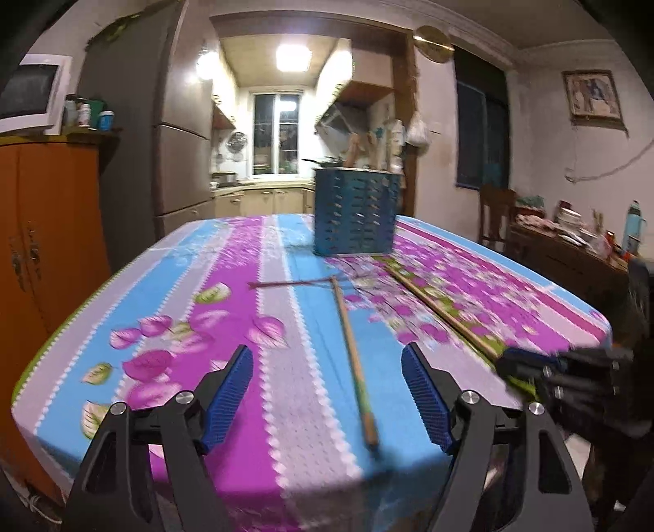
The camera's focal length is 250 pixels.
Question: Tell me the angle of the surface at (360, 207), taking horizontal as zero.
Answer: 88 degrees

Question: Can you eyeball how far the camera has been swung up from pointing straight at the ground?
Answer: 69 degrees

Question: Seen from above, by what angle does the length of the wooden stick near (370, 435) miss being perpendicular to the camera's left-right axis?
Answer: 13 degrees

